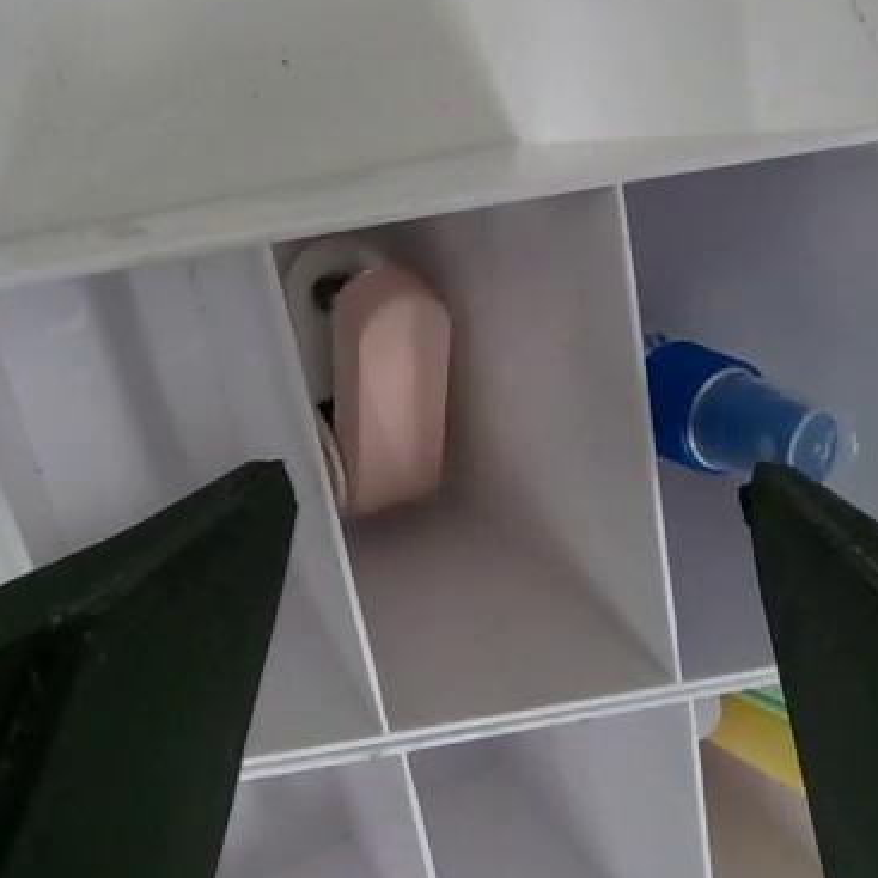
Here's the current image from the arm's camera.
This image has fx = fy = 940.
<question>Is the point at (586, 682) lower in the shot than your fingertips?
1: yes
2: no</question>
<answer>1</answer>
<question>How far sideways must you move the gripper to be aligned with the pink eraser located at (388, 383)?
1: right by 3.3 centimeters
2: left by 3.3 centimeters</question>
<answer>2</answer>
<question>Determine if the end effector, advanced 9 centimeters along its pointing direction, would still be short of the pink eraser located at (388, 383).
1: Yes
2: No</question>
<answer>2</answer>
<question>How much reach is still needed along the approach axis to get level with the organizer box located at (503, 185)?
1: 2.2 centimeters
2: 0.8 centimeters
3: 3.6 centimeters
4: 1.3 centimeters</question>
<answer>3</answer>
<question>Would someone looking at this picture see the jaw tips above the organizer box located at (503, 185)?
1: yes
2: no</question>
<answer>2</answer>
